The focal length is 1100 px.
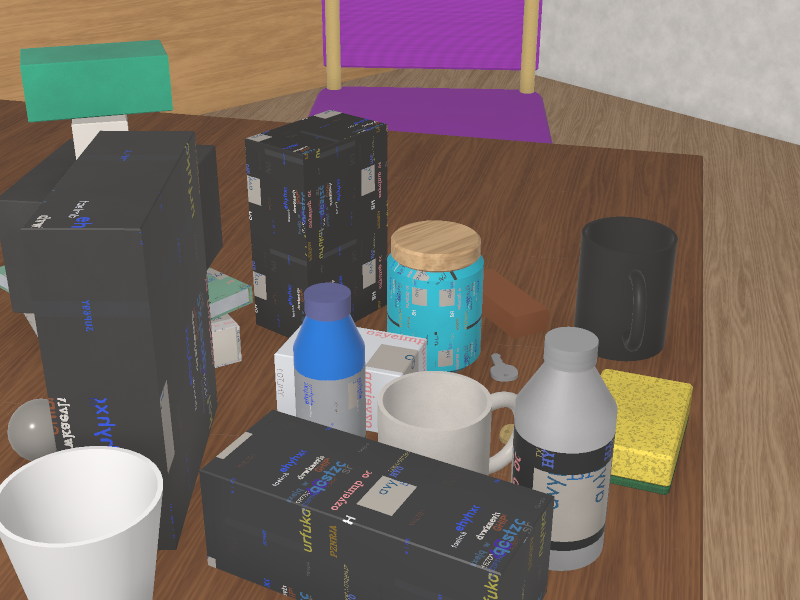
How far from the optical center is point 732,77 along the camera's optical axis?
3.40 m

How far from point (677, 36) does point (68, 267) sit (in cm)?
322.0

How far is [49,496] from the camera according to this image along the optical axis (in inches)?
24.60

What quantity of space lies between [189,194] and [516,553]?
31.2cm

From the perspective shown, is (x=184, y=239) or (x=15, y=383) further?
(x=15, y=383)

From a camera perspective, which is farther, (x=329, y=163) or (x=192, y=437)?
(x=329, y=163)

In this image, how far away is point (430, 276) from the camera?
2.684 ft

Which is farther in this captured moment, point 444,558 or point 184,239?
point 184,239

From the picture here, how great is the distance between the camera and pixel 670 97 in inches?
141.65

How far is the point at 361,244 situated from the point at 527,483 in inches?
13.07

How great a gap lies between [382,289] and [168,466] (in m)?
0.35

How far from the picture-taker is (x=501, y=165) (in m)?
1.29

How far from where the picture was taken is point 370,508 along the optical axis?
0.59 metres

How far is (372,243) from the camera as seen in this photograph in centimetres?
92.5

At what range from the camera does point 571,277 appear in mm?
1020

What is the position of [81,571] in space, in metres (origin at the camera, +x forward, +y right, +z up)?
(0.563, -0.163, -0.139)

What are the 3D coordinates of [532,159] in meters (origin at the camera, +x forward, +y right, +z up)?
(1.315, 0.159, 0.168)
